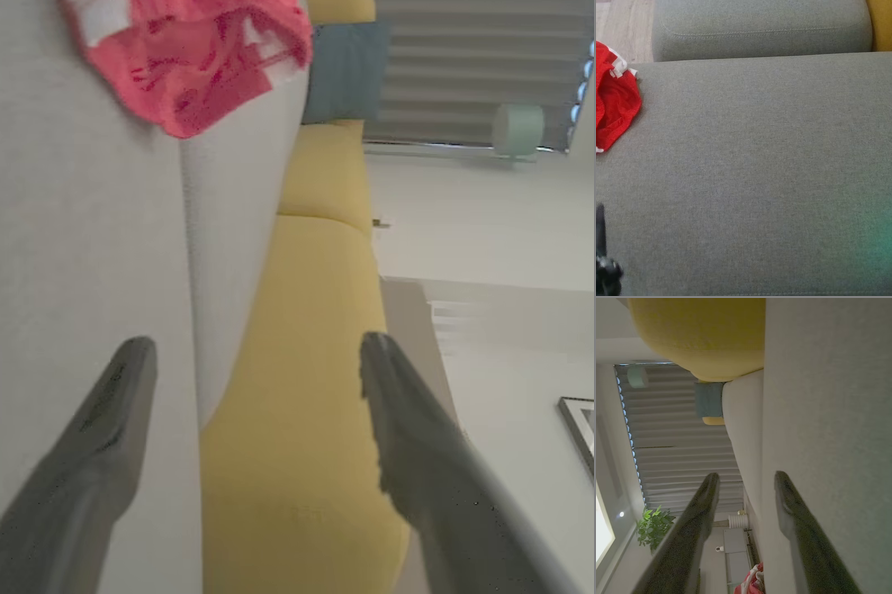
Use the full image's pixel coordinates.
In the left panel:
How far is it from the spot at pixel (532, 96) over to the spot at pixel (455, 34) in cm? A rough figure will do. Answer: 67 cm
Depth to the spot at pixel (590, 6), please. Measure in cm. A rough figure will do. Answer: 343 cm
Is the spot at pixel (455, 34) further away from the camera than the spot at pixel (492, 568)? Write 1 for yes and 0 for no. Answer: 1
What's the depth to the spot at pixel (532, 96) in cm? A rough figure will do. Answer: 371 cm
